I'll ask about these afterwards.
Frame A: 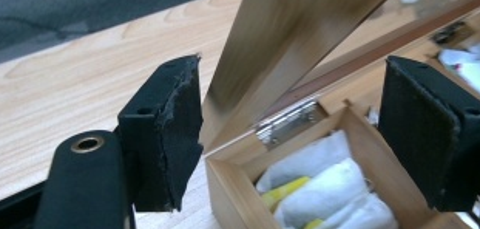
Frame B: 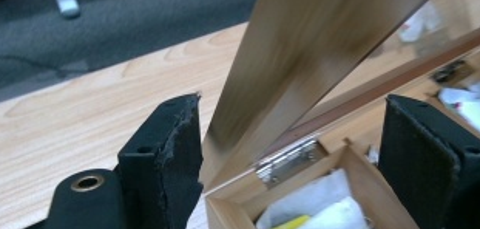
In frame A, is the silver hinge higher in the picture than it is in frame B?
yes
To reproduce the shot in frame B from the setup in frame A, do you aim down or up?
up
